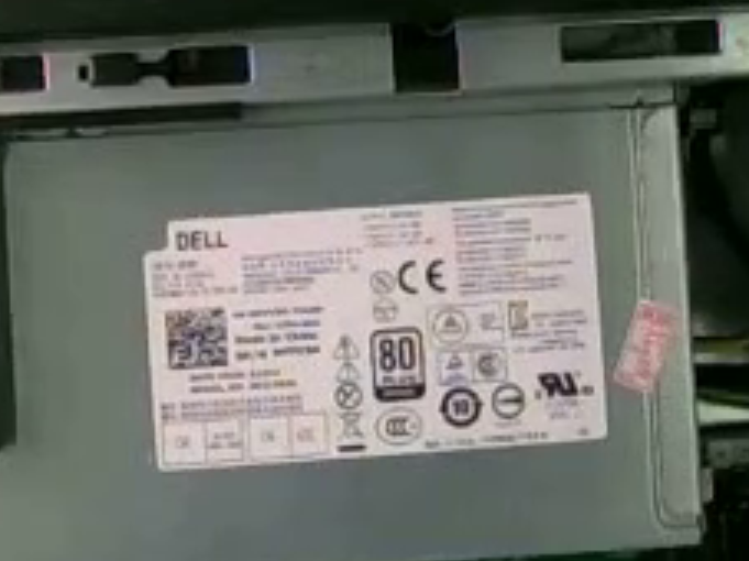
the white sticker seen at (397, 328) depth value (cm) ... 22
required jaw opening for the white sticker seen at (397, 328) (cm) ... 4
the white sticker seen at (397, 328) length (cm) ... 8
